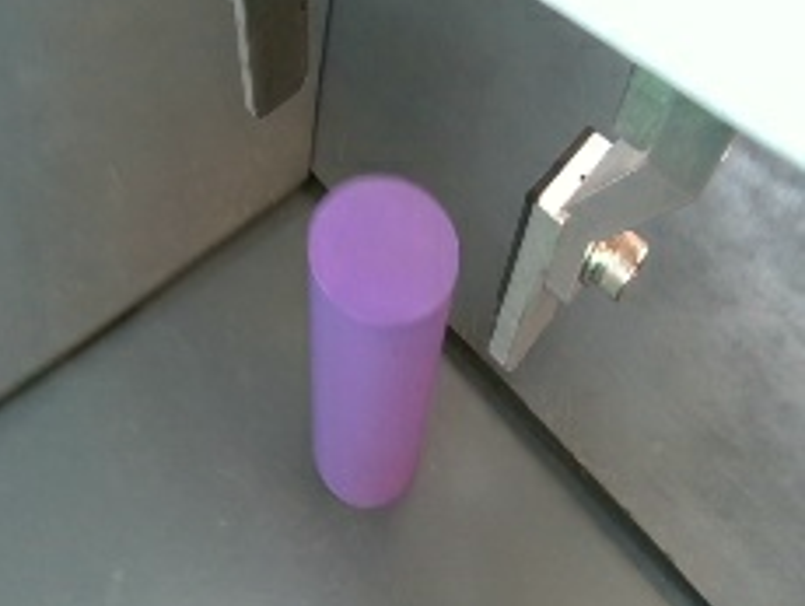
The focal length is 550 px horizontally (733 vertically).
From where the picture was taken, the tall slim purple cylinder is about 18 cm away.
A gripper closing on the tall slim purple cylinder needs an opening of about 4 cm.
